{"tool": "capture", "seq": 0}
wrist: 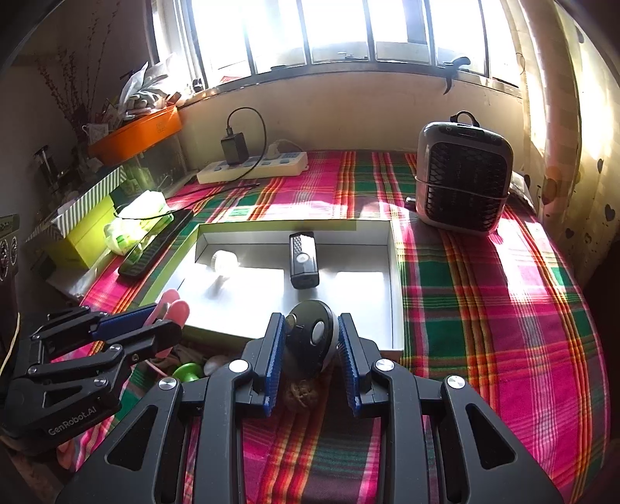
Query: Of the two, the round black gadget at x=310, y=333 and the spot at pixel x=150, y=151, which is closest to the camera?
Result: The round black gadget at x=310, y=333 is nearer the lens.
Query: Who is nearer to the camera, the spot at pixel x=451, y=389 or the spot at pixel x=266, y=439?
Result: Pretty sure it's the spot at pixel x=451, y=389.
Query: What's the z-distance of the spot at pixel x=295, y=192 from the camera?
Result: Around 37.9 centimetres.
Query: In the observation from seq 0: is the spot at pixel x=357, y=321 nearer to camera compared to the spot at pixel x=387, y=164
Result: yes
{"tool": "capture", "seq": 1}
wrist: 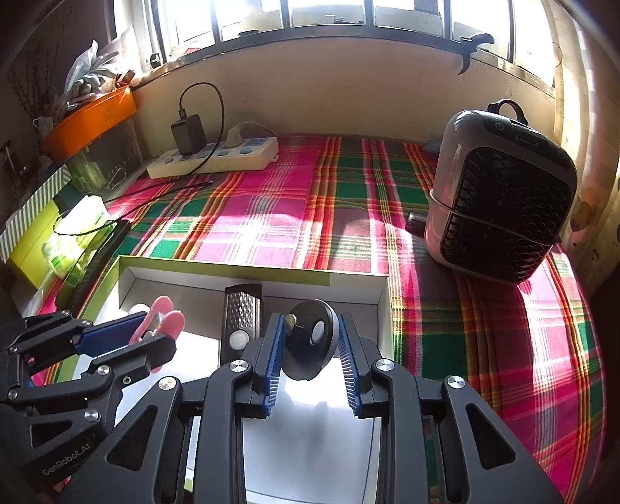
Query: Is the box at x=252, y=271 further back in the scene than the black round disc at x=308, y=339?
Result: yes
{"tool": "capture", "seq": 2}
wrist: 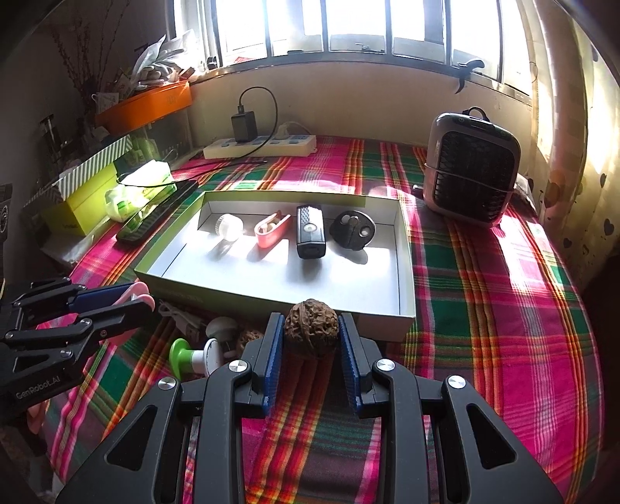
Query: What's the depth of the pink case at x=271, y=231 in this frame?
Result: Around 23.9 centimetres.
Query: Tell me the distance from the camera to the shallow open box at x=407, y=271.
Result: The depth is 17.8 centimetres.
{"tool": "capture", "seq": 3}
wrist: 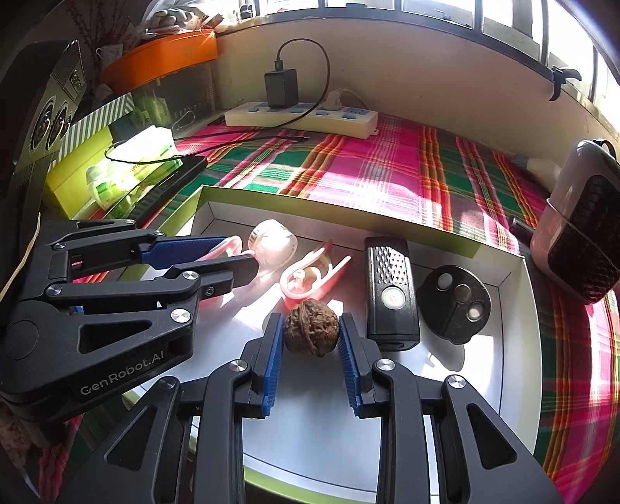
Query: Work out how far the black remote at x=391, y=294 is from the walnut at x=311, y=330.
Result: Estimated: 4.5 centimetres.
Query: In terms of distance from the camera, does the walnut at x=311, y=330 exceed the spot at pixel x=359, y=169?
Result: no
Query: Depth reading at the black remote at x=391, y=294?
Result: Its depth is about 11.6 centimetres.
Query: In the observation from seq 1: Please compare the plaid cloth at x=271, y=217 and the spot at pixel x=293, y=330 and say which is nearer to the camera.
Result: It's the spot at pixel x=293, y=330.
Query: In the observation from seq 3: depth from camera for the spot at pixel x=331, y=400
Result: Around 10.5 centimetres.
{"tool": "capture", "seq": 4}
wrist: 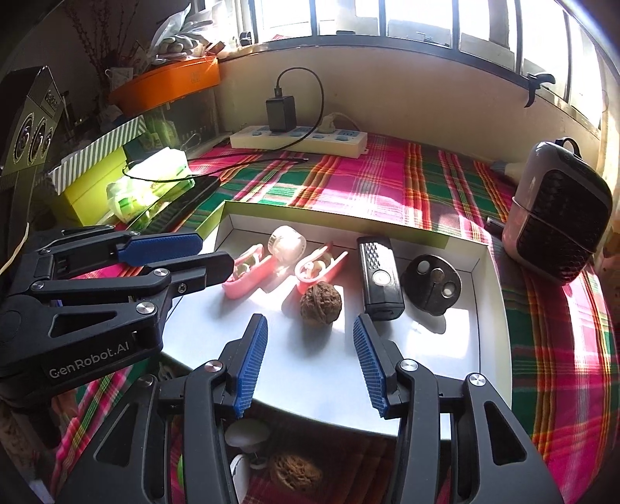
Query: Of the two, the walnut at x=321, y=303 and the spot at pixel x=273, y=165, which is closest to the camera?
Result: Should be the walnut at x=321, y=303.
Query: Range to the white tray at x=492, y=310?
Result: Close to 12.9 centimetres.
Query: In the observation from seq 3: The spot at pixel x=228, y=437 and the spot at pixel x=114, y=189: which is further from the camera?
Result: Probably the spot at pixel x=114, y=189.
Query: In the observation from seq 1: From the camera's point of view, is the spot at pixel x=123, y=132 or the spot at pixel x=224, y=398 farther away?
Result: The spot at pixel x=123, y=132 is the farther one.
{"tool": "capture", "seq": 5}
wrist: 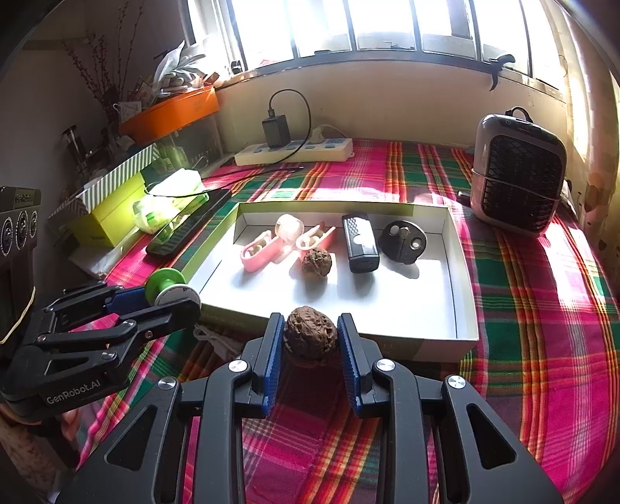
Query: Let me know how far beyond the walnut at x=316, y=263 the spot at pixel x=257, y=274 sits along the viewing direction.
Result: The spot at pixel x=257, y=274 sits 3.3 centimetres further back.
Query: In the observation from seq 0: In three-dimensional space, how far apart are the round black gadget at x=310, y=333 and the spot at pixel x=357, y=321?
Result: Approximately 10.1 centimetres.
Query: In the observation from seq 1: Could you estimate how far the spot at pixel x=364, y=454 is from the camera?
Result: It's about 10.2 centimetres away.
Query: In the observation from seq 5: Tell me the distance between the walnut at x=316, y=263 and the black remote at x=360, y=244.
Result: Just about 4.3 centimetres.
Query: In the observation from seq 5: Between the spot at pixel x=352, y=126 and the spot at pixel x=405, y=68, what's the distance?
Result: They're about 19.5 centimetres apart.
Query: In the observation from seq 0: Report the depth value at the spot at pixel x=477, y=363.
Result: 14.8 centimetres.
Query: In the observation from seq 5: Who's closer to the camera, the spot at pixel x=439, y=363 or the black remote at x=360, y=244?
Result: The spot at pixel x=439, y=363 is in front.
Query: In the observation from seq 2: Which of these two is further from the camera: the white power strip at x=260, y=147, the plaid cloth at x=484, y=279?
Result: That would be the white power strip.
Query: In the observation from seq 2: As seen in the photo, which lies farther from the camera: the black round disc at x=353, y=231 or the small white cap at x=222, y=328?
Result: The more distant is the black round disc.
